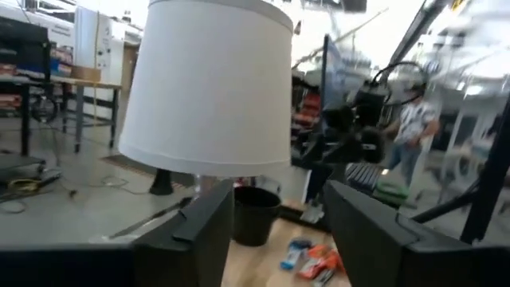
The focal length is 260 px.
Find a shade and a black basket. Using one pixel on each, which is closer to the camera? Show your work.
Shade: at (211, 88), depth ~ 30.0 cm
Black basket: at (255, 214), depth ~ 62.9 cm
Compare the depths: 30.0 < 62.9
Closer to the camera: shade
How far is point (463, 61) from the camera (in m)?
3.564
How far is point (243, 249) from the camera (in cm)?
64.4
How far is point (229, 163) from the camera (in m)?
0.296
